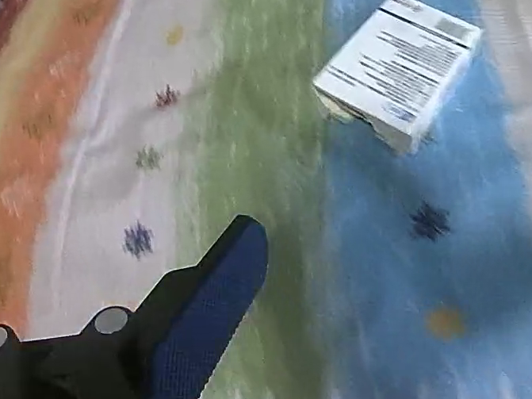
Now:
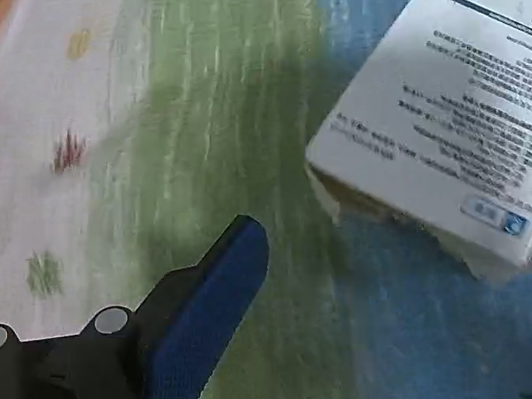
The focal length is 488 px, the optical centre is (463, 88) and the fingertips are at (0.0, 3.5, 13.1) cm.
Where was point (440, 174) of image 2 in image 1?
[375, 93]
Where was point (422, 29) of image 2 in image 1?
[375, 30]
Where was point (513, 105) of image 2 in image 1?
[416, 65]
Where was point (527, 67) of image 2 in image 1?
[427, 49]
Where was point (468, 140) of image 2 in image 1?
[391, 80]
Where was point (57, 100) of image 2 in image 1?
[158, 69]
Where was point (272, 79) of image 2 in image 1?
[297, 56]
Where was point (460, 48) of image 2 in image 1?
[393, 39]
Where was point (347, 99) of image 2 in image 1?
[335, 59]
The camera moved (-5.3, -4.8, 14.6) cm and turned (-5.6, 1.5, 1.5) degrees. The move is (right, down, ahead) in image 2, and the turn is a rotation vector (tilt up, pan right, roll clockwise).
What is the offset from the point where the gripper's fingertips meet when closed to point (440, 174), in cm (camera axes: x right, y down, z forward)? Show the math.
Same point in image 1: (375, 93)
Lens distortion: small
With the camera's turn undone = (375, 93) rotated by (5.6, -1.5, -1.5) degrees = (361, 48)
Parallax in y = 48 − 174 = -126 px
Pixels from centre = 48 − 88 = -40 px
Depth = (focal length × move down − pixels from centre × move ahead) / parallax = (488 × (-4.8) − (-40) × 14.6) / (-126) = (-2342.4 − (-584)) / (-126) = -1758.4 / (-126) = 14.0 cm
Right of the camera = (x − centre x) × depth / focal length = (440 − 463) × 14.0 / 488 = -0.7 cm
Down from the camera = (y − centre y) × depth / focal length = (174 − 88) × 14.0 / 488 = 2.5 cm
Offset = (right, down, depth) − fingertips = (-0.7, 2.5, 14.0) − (0.0, 3.5, 13.1) = (-0.7, -1.0, 0.9) cm
Would the fingertips close on that exact spot? maybe
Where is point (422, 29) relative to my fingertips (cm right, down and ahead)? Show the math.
Same point in image 1: (375, 30)
Lens distortion: small
With the camera's turn undone = (375, 30) rotated by (5.6, -1.5, -1.5) degrees = (358, -17)
Parallax in x = 358 − 422 = -64 px
Pixels from centre = 358 − 463 = -105 px
Depth = (focal length × move right − pixels from centre × move ahead) / parallax = (488 × (-5.3) − (-105) × 14.6) / (-64) = (-2586.4 − (-1533)) / (-64) = -1053.4 / (-64) = 16.5 cm
Right of the camera = (x − centre x) × depth / focal length = (422 − 463) × 16.5 / 488 = -1.4 cm
Down from the camera = (y − centre y) × depth / focal length = (29 − 88) × 16.5 / 488 = -2.0 cm
Offset = (right, down, depth) − fingertips = (-1.4, -2.0, 16.5) − (0.0, 3.5, 13.1) = (-1.4, -5.5, 3.4) cm
Would the fingertips close on that exact spot? no
